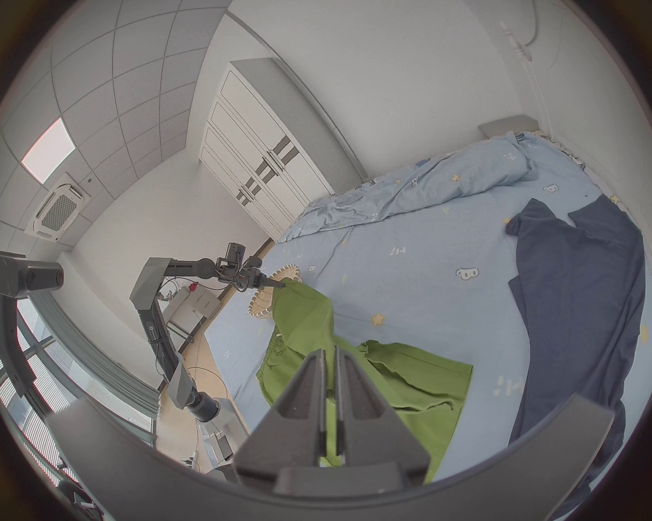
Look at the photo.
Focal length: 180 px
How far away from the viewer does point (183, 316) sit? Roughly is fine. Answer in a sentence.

I'd say 2600mm.

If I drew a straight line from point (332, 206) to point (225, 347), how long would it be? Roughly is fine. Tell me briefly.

Roughly 992mm in a straight line.

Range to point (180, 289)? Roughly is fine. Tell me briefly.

Roughly 2443mm from the viewpoint.

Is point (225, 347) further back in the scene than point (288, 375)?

yes

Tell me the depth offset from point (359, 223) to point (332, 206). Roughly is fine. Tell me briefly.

About 248mm further away.

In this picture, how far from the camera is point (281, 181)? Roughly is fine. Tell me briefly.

1643mm.

